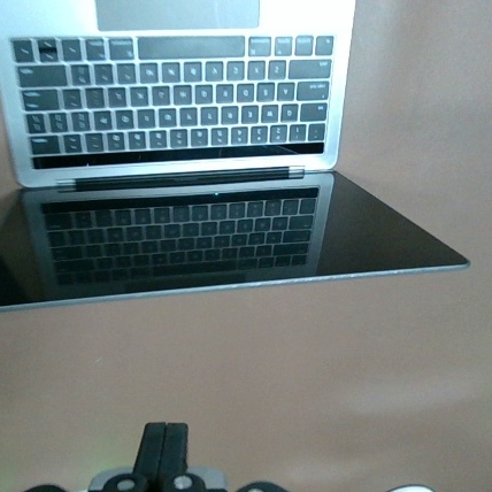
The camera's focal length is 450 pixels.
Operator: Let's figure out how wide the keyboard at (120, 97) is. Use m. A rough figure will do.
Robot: I'd say 0.09 m.
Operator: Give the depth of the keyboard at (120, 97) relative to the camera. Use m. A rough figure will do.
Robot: The depth is 0.38 m.
